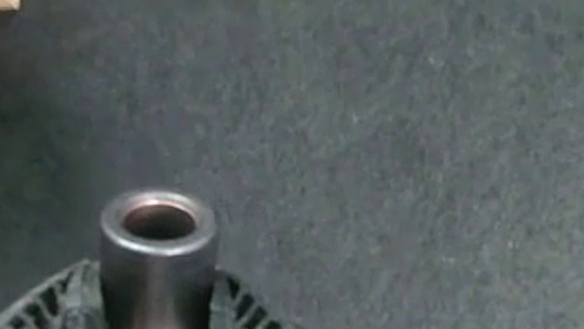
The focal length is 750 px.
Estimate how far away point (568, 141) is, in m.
0.185
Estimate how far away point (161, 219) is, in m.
0.132
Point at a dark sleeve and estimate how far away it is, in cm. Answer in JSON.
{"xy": [156, 250], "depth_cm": 11.8}
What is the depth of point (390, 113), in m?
0.192
